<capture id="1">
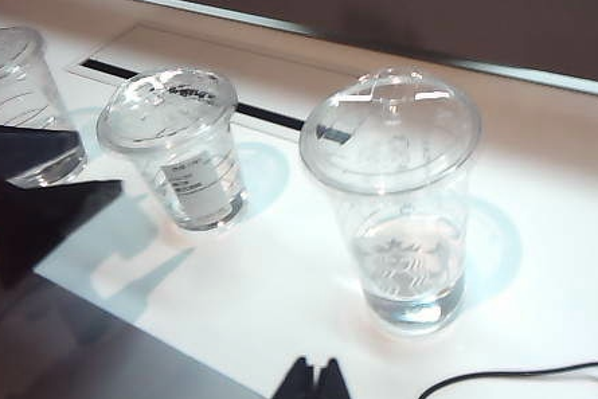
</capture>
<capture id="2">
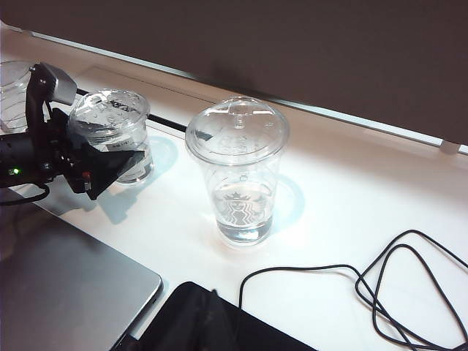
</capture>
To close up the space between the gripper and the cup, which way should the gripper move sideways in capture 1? right
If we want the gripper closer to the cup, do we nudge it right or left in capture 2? left
